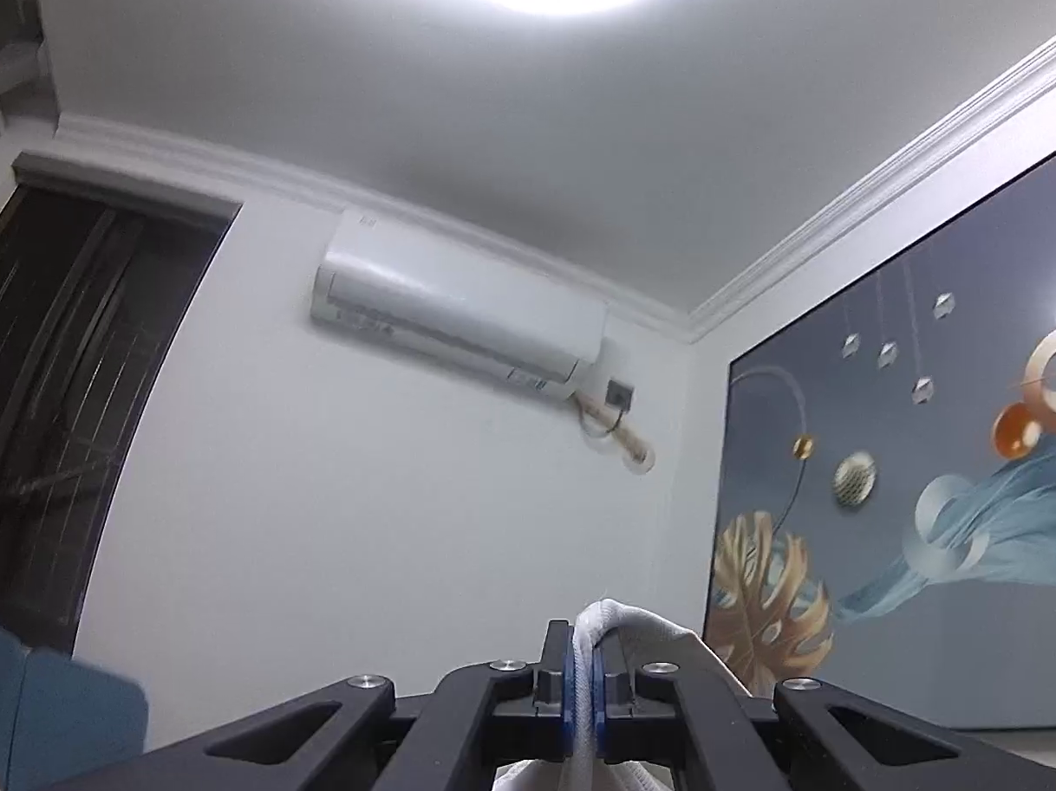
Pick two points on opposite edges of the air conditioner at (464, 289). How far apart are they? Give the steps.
Actual size ≈ 33.6 cm
Opposite edges: (442, 359), (478, 250)
Apparent size = sqrt((478 - 442)^2 + (359 - 250)^2) = 115 px
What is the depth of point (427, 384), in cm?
182.5
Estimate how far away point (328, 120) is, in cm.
154.4
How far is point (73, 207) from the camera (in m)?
1.57
